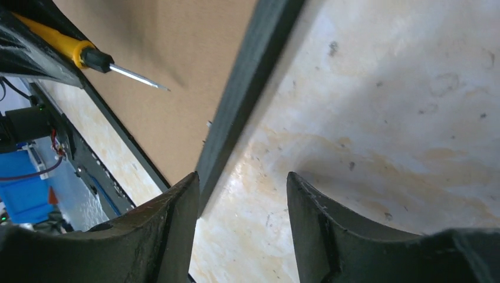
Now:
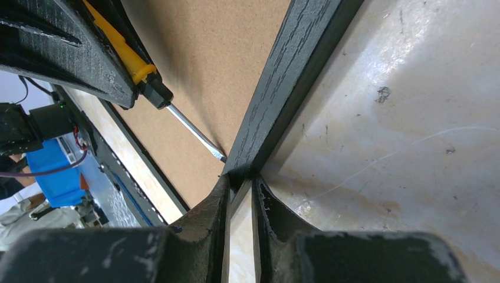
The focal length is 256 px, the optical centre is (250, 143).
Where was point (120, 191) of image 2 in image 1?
[97, 195]
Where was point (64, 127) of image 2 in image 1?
[41, 130]
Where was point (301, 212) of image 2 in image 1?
[275, 167]
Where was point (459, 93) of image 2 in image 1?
[380, 39]
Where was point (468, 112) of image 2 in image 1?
[387, 52]
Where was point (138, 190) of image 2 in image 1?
[118, 189]
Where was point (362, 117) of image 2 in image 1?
[319, 69]
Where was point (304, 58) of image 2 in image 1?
[276, 22]
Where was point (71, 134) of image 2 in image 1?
[48, 139]
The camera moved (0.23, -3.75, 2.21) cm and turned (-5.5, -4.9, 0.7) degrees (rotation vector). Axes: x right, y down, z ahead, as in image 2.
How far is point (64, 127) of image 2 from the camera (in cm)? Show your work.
Same point in image 1: (41, 130)
Lens distortion: small
Without the rotation = (41, 130) rotated by (5.5, 4.9, -0.7) degrees = (73, 109)
Shift in y = 109 - 127 = -18 px
Pixels from centre = 109 - 143 = -34 px
Depth = (focal length * move down - pixels from centre * move ahead) / shift = (256 * (-3.75) - (-34) * 2.21) / (-18) = (-960 - (-75.14)) / (-18) = -884.86 / (-18) = 49.2 cm
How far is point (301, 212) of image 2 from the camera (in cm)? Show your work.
Same point in image 1: (275, 167)
Lens distortion: small
Without the rotation = (275, 167) rotated by (5.5, 4.9, -0.7) degrees = (297, 142)
Shift in y = 142 - 212 = -70 px
Pixels from centre = 142 - 143 = -1 px
Depth = (focal length * move down - pixels from centre * move ahead) / shift = (256 * (-3.75) - (-1) * 2.21) / (-70) = (-960 - (-2.21)) / (-70) = -957.79 / (-70) = 13.7 cm
